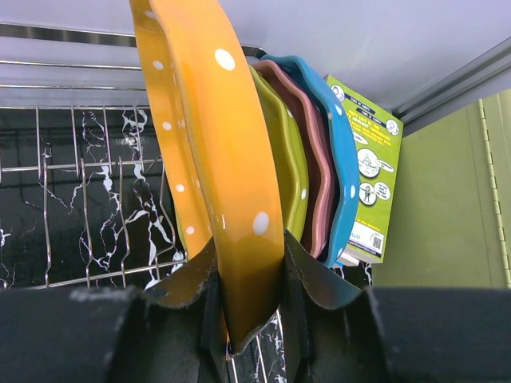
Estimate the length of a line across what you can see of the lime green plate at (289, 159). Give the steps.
Real size ≈ 9.6 cm
Opposite edges: (272, 87), (303, 229)
Size in pixels = √((303 − 272)² + (229 − 87)²) = 145 px
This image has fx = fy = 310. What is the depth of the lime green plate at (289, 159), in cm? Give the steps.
Depth = focal length × real size ÷ size in pixels = 310 × 9.6 ÷ 145 = 20.5 cm
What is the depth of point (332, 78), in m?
0.388
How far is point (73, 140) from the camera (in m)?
0.325
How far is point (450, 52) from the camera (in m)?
0.397
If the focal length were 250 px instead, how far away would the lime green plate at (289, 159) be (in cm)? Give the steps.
Depth = focal length × real size ÷ size in pixels = 250 × 9.6 ÷ 145 = 16.6 cm
